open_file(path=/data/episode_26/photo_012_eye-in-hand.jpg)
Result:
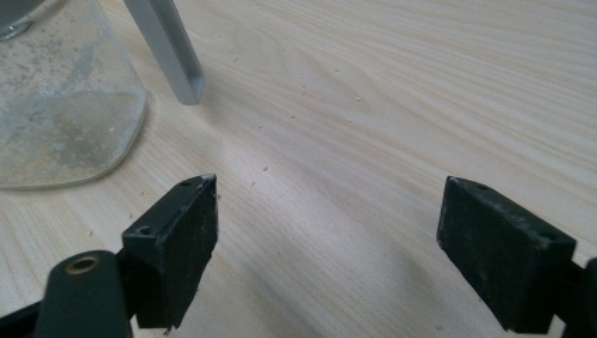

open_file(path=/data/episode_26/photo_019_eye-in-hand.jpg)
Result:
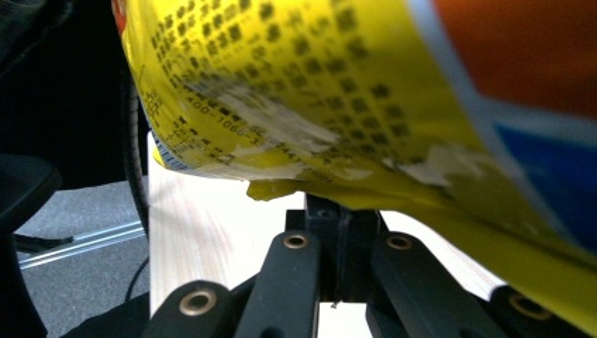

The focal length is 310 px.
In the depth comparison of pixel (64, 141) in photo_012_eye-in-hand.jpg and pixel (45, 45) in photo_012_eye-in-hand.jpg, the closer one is pixel (45, 45) in photo_012_eye-in-hand.jpg.
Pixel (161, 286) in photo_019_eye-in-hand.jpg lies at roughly 8.6 inches from the camera.
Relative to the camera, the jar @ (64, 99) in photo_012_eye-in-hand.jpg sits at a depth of 4.6 inches.
